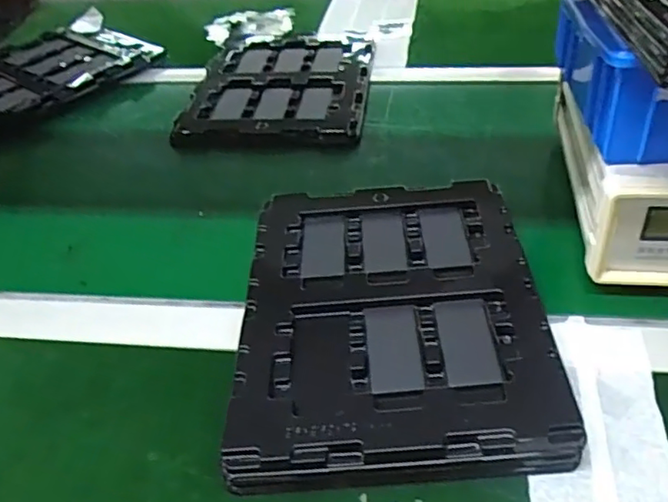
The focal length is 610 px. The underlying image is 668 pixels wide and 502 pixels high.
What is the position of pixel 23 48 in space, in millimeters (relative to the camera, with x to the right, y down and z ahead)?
(-463, -302, 942)

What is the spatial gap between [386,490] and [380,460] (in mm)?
25

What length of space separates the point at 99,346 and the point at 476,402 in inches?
10.67

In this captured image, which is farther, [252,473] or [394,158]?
[394,158]

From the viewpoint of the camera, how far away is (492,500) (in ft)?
1.173

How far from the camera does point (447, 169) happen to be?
62.5cm

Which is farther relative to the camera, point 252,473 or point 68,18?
point 68,18

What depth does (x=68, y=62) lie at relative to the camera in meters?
0.883

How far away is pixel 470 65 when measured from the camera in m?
0.789

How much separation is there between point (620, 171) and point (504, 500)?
0.240 metres

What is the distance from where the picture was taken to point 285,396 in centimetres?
40.0

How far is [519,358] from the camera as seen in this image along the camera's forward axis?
39.8 centimetres

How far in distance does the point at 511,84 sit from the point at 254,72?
1.093ft

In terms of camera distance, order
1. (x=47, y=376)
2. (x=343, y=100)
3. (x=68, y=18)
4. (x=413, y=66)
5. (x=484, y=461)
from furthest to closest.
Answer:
1. (x=68, y=18)
2. (x=413, y=66)
3. (x=343, y=100)
4. (x=47, y=376)
5. (x=484, y=461)

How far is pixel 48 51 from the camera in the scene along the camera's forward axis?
920mm

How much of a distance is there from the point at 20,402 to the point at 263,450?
0.196 meters

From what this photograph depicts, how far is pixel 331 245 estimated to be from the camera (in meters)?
0.517

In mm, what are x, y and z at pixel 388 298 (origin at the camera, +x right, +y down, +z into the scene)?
(42, 37, 467)

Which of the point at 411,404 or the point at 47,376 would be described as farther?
the point at 47,376

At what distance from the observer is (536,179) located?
2.059 ft

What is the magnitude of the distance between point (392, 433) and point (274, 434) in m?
0.072

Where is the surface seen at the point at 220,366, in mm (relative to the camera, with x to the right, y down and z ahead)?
(-80, 81, 433)

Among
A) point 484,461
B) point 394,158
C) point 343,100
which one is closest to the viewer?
point 484,461
